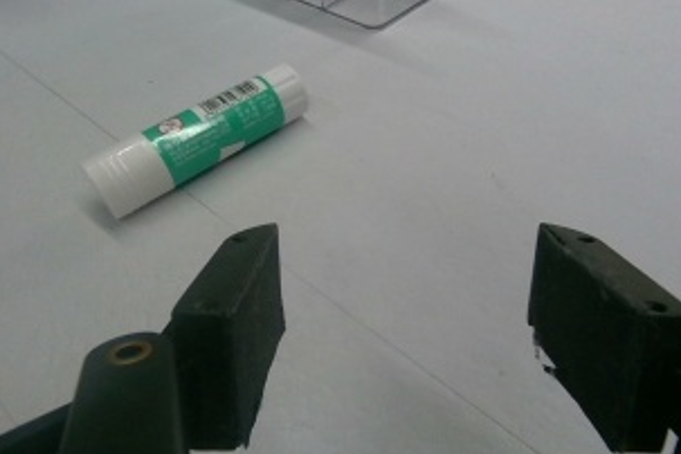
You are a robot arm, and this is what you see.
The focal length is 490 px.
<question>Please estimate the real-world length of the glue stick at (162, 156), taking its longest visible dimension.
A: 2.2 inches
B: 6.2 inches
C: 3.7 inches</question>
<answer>C</answer>
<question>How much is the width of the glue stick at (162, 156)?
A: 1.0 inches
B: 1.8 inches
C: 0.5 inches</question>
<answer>A</answer>
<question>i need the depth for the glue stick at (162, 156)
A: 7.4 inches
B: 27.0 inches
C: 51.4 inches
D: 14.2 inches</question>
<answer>A</answer>
